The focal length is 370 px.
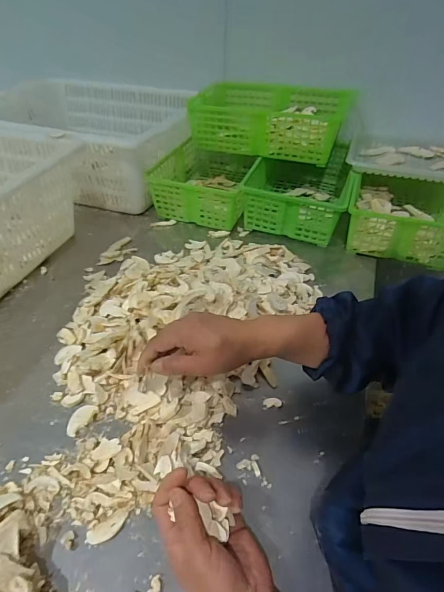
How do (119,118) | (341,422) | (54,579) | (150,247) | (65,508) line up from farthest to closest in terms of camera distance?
(119,118) → (150,247) → (341,422) → (65,508) → (54,579)

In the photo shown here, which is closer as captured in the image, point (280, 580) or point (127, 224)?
point (280, 580)

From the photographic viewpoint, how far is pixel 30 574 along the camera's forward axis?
340mm

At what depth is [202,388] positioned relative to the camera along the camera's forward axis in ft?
1.66

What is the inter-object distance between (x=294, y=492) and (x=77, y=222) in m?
0.73

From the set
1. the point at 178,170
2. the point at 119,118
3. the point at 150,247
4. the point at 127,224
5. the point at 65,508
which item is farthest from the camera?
the point at 119,118

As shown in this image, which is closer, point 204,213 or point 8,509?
point 8,509

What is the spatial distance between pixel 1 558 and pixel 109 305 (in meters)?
0.36

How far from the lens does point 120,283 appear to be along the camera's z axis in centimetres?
64.0

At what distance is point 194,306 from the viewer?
57.2 cm

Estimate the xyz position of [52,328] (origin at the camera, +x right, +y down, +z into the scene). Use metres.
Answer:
(-0.276, 0.053, 0.594)

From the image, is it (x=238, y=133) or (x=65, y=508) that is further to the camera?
(x=238, y=133)

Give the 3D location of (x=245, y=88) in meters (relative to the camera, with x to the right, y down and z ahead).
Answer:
(0.059, -0.532, 0.937)

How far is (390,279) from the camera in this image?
1.10 m

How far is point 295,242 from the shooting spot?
777mm

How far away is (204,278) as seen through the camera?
2.151 ft

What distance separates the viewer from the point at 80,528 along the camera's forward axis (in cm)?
38.8

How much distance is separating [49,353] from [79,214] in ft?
1.44

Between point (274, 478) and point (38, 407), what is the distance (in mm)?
323

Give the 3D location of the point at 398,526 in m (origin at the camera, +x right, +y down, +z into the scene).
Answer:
(0.114, 0.148, 0.238)

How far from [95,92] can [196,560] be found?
1.20m

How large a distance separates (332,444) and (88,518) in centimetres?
29.4

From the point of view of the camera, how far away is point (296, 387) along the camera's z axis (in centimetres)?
51.7
